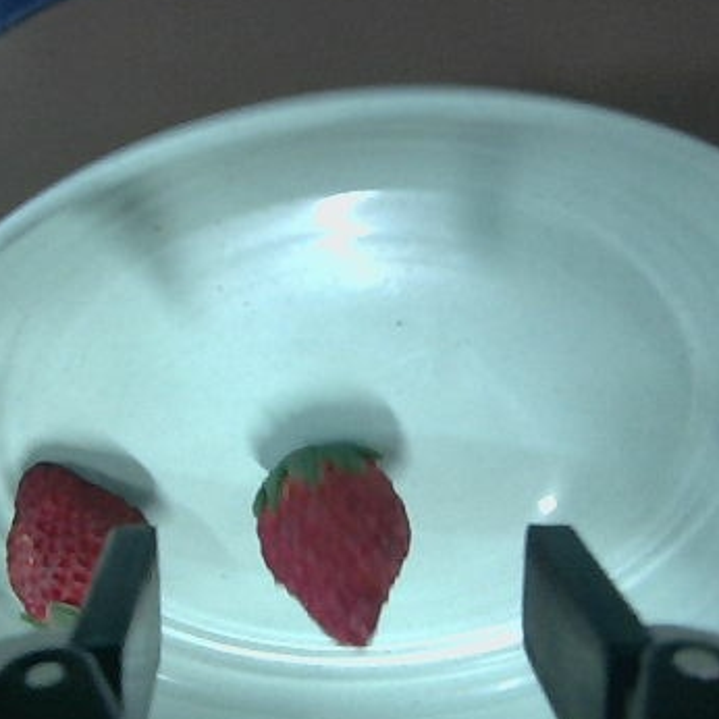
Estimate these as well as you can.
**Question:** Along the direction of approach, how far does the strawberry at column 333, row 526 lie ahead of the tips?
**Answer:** 0.036 meters

